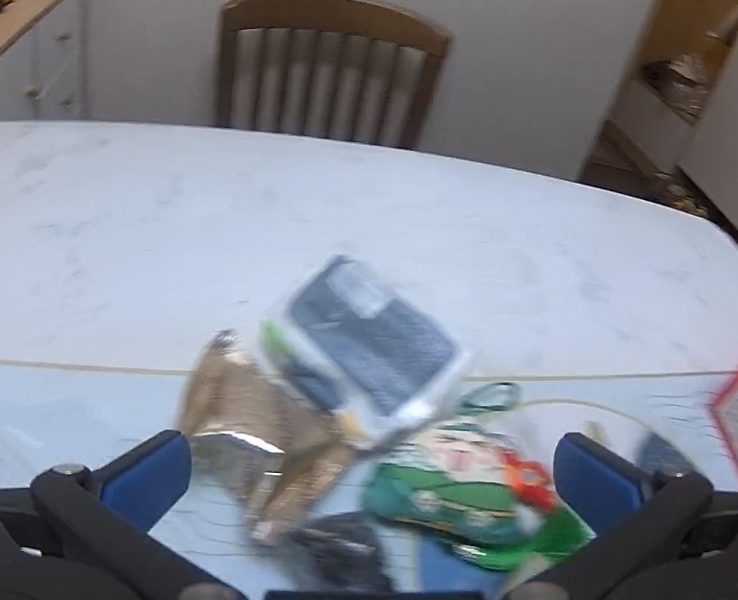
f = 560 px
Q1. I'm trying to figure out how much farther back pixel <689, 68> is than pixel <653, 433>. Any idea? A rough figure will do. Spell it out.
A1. two thousand thirty-eight millimetres

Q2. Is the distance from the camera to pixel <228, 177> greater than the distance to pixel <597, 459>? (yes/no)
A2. yes

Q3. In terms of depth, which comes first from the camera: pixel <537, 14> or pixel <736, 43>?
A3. pixel <537, 14>

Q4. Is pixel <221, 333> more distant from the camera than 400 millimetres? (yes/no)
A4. no

